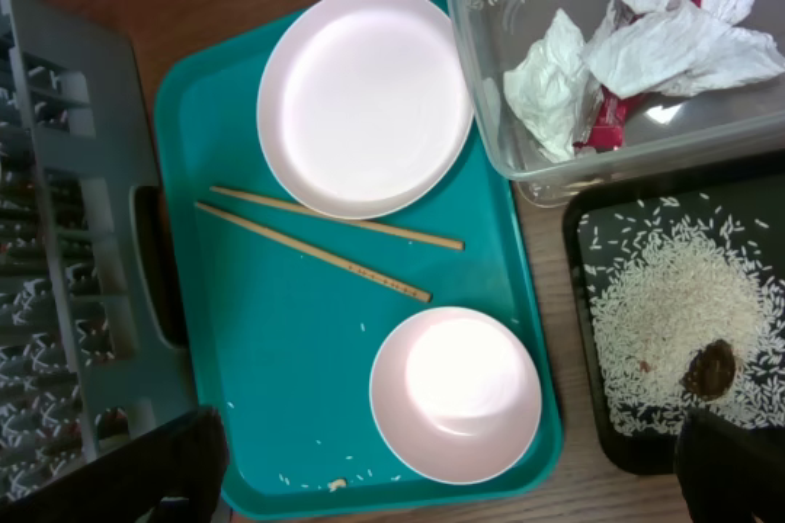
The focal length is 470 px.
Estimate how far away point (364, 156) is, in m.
0.384
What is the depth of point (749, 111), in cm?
30.9
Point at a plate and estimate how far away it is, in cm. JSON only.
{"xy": [364, 108], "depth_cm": 38.6}
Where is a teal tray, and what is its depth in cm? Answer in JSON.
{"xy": [281, 311], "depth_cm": 40.5}
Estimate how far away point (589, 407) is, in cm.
33.9
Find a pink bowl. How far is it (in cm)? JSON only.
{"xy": [455, 385], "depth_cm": 35.6}
